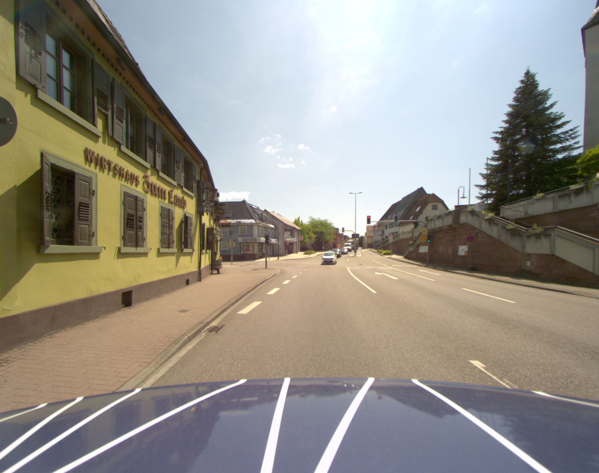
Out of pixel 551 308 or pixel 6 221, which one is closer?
pixel 6 221

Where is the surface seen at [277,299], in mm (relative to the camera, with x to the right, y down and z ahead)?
(-826, 2295, 8814)

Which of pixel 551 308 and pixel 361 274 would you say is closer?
pixel 551 308

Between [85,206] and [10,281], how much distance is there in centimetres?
189

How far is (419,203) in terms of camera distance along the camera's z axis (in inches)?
2557

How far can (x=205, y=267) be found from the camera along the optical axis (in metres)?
14.7

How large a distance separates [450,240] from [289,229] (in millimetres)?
35354

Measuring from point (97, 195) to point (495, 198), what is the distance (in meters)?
30.9

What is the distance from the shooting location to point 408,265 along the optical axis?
2865 cm

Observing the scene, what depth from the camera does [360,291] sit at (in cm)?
1048

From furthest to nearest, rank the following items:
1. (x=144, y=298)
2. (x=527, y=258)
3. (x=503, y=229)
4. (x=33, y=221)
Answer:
(x=503, y=229), (x=527, y=258), (x=144, y=298), (x=33, y=221)

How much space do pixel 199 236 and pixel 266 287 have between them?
409 cm

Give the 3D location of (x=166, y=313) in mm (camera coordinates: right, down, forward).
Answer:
(-3490, 2001, 6165)

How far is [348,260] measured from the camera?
36.7 meters

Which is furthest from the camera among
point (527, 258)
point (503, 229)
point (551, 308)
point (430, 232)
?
point (430, 232)

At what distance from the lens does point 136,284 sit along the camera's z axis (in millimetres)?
6435

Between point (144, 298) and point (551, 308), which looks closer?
point (144, 298)

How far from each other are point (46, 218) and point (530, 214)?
2566 cm

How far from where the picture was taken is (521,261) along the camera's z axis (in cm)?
1577

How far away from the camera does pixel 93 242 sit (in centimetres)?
498

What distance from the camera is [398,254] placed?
52.6 meters

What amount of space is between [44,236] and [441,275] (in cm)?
2021

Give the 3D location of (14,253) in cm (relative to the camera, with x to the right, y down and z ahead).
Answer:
(-418, 25, 341)
